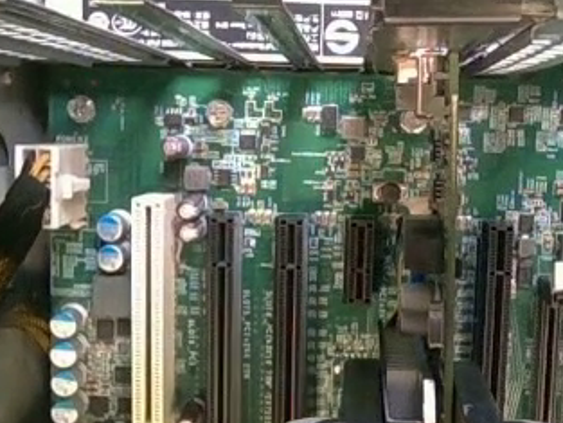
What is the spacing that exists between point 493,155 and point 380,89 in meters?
0.04

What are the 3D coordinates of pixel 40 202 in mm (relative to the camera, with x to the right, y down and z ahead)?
(-57, -2, 175)

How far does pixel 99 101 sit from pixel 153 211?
4.0 centimetres

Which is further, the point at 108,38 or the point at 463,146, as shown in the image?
the point at 463,146

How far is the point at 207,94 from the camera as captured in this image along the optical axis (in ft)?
0.71

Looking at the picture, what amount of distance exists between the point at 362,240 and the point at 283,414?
5.9cm

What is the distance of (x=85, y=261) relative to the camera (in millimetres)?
225

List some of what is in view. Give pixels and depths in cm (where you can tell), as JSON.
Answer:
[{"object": "motherboard", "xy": [304, 161], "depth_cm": 21.5}, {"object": "gpu", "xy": [452, 229]}]

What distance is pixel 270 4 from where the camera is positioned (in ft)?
0.34

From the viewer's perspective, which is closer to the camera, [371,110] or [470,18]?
[470,18]

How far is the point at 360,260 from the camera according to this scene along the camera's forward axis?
8.32 inches

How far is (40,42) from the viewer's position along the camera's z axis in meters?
0.16

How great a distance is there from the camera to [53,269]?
22.6 centimetres

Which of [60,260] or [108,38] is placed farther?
[60,260]

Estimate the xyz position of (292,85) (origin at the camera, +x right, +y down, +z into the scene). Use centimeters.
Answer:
(0.4, -3.8, 21.3)

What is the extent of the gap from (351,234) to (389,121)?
0.04 m

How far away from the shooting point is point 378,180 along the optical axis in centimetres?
21.3

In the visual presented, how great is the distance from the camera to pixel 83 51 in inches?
6.96
